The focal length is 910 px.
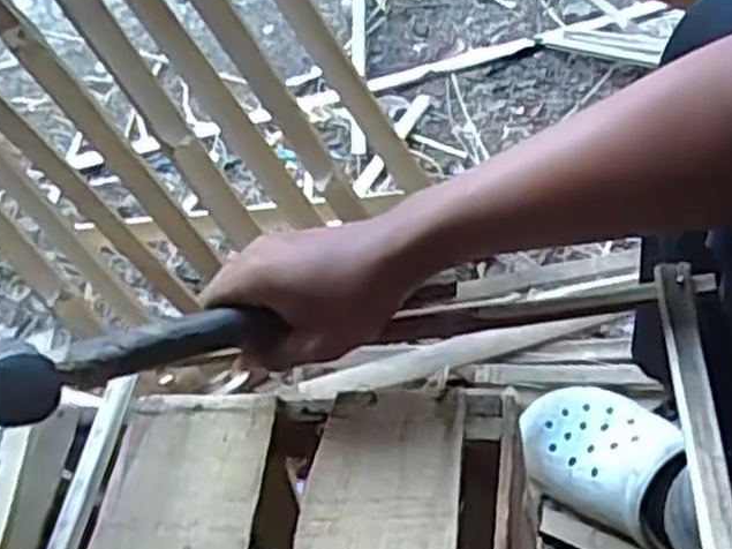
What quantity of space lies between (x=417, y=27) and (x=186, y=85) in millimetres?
568

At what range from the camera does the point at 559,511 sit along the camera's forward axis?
0.850m

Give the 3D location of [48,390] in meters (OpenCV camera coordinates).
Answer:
(-0.146, 0.052, 0.471)

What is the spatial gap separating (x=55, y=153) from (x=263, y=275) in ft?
1.413

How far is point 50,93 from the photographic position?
83.4cm

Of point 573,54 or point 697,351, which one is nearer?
point 697,351

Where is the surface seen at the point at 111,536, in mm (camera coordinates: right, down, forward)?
(-140, 146, 569)

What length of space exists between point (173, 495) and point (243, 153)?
40.7 centimetres

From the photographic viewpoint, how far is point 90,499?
549 mm

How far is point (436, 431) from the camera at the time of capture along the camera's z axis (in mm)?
553

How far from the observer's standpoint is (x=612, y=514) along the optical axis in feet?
2.644

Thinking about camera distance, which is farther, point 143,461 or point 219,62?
point 219,62

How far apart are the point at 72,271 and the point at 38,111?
0.159m

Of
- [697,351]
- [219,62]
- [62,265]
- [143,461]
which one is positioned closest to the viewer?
[697,351]

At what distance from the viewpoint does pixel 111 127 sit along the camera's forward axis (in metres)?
0.858

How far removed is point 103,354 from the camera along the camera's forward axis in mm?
509

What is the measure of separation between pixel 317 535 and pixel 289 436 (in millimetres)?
111

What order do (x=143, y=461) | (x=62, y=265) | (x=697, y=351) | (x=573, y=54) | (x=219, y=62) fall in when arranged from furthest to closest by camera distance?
(x=573, y=54) → (x=62, y=265) → (x=219, y=62) → (x=143, y=461) → (x=697, y=351)

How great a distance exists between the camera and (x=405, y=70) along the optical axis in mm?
1264

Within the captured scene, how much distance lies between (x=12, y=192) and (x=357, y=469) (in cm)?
48.5

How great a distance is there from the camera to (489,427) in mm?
558

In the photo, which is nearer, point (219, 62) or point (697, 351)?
point (697, 351)

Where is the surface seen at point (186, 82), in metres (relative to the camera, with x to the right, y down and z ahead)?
(-0.158, -0.175, 0.845)
